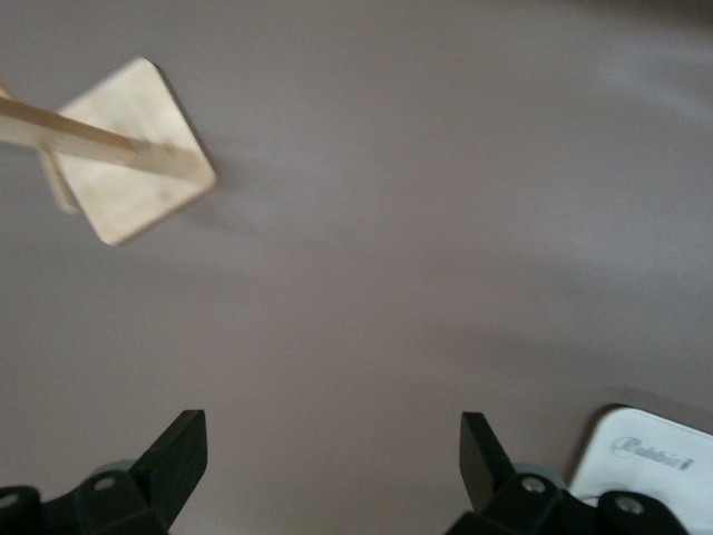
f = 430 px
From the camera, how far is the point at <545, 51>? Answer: 45.5cm
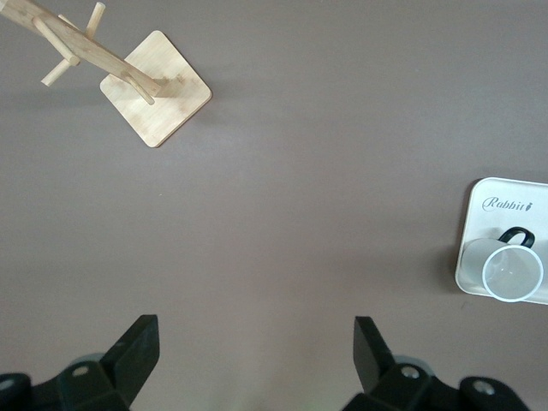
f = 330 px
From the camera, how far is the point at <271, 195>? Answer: 64.1cm
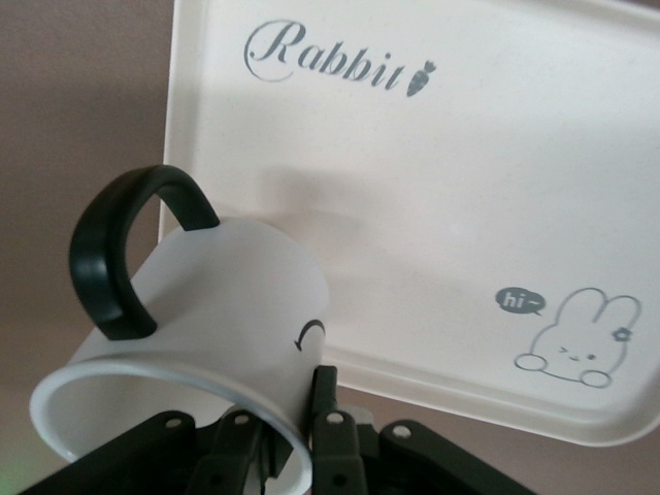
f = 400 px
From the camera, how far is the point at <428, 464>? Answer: 9.7cm
